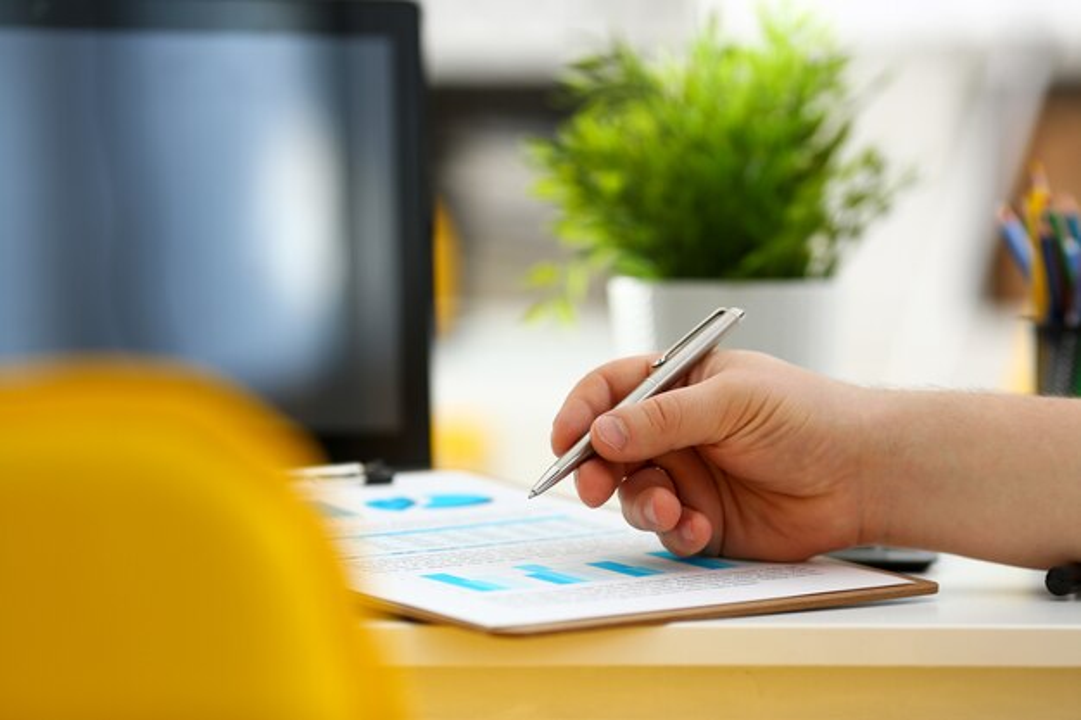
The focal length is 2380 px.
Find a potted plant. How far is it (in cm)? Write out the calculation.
Position in the image: (708, 185)
Edges: (529, 278), (853, 113)
Size in pixels = √((853 − 529)² + (278 − 113)²) = 364 px
True size ≈ 21.3 cm
Depth = focal length × true size / size in pixels = 2380 × 21.3 / 364 = 139.3 cm
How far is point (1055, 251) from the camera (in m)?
1.352
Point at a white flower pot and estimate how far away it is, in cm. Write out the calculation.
Position in the image: (758, 330)
Edges: (608, 308), (834, 323)
Size in pixels = √((834 − 608)² + (323 − 308)²) = 226 px
True size ≈ 12.9 cm
Depth = focal length × true size / size in pixels = 2380 × 12.9 / 226 = 135.8 cm
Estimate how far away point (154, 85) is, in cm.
131.0
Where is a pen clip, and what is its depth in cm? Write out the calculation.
Position in the image: (688, 337)
Edges: (651, 366), (726, 308)
Size in pixels = √((726 − 651)² + (366 − 308)²) = 95 px
True size ≈ 4.2 cm
Depth = focal length × true size / size in pixels = 2380 × 4.2 / 95 = 105.2 cm
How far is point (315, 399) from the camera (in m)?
1.314
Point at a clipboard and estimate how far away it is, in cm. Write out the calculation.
Position in the image: (553, 560)
Edges: (330, 534), (936, 591)
Size in pixels = √((936 − 330)² + (591 − 534)²) = 609 px
True size ≈ 25.3 cm
Depth = focal length × true size / size in pixels = 2380 × 25.3 / 609 = 98.9 cm
